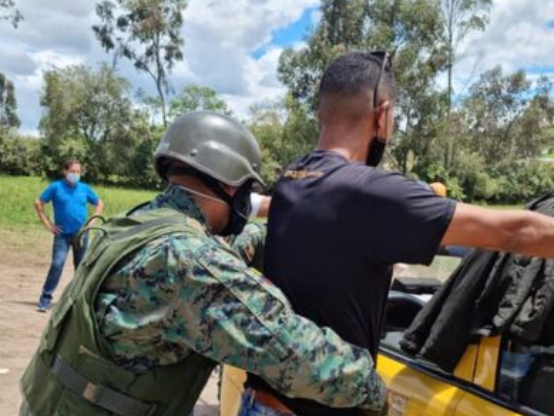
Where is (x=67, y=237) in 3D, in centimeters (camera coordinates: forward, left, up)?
(792, 251, -36)

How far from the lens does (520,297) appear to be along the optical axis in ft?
6.10

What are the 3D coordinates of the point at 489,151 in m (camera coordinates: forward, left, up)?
(47.77, -15.65, 4.13)

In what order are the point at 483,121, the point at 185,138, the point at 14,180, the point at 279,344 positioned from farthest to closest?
the point at 483,121, the point at 14,180, the point at 185,138, the point at 279,344

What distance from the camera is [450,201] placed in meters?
1.58

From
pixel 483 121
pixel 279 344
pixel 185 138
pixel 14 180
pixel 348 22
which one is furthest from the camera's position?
pixel 483 121

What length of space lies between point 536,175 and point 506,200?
494cm

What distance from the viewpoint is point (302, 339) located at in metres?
1.49

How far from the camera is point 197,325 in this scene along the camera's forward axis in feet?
4.92

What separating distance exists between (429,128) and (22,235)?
90.7 feet

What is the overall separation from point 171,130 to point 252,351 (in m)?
0.73

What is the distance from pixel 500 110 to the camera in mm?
47559

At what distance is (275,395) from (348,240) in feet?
1.51

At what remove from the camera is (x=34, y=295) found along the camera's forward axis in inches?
354

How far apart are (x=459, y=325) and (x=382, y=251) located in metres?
0.57

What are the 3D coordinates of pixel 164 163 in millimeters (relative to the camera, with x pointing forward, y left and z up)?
(1852, 314, 124)

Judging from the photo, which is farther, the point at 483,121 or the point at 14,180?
the point at 483,121

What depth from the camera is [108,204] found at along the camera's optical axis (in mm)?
24235

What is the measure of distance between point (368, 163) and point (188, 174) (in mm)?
522

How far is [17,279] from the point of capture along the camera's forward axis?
10.0m

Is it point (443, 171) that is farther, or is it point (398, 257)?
point (443, 171)

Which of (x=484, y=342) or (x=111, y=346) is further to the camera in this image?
(x=484, y=342)

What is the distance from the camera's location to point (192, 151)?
1.77 m
